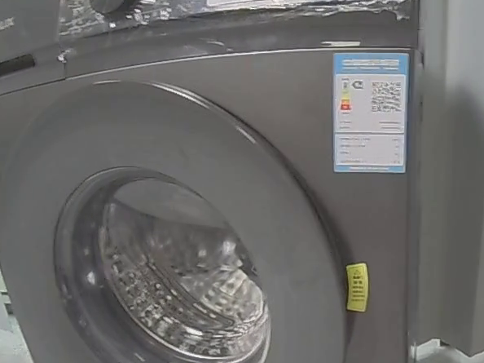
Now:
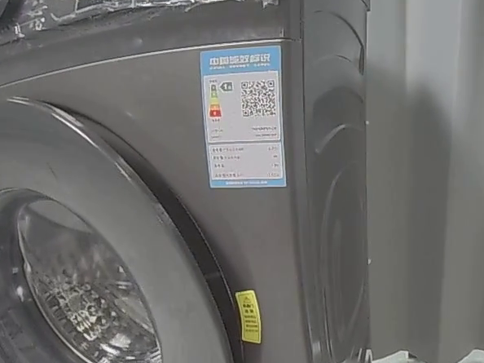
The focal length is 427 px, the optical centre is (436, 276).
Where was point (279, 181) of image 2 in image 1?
[399, 168]
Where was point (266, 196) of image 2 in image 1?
[387, 181]
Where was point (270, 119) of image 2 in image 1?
[395, 115]
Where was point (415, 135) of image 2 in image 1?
[455, 133]
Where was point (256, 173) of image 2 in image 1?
[378, 161]
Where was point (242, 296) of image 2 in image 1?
[353, 269]
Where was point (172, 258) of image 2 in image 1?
[303, 233]
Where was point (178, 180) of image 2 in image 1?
[302, 164]
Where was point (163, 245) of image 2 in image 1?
[295, 221]
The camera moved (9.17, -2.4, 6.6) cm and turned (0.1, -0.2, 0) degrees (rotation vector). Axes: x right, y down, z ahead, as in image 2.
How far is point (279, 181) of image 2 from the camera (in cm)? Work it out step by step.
Same point in image 1: (399, 168)
Lens distortion: too large to triangulate
Estimated depth: about 32.5 cm
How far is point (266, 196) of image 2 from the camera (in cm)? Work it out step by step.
Same point in image 1: (387, 181)
Lens distortion: too large to triangulate
Estimated depth: about 32.9 cm
